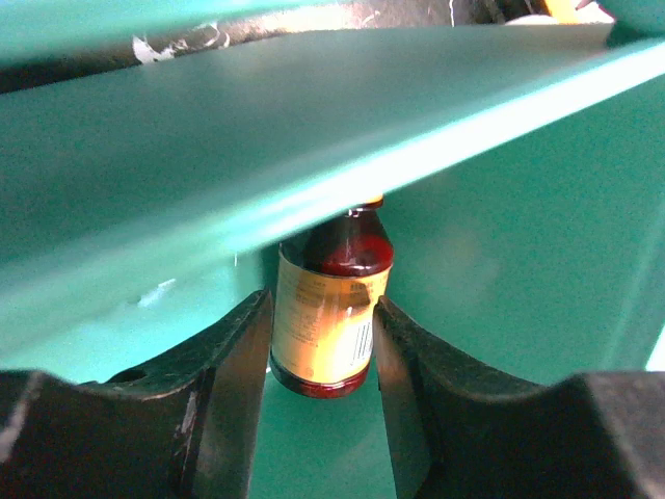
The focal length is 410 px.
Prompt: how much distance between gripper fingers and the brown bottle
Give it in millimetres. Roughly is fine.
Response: 15

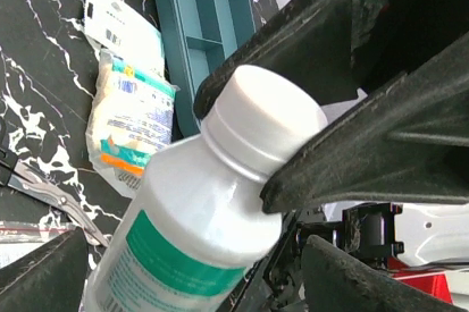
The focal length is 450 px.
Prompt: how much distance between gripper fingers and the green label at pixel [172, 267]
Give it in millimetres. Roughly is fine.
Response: 27

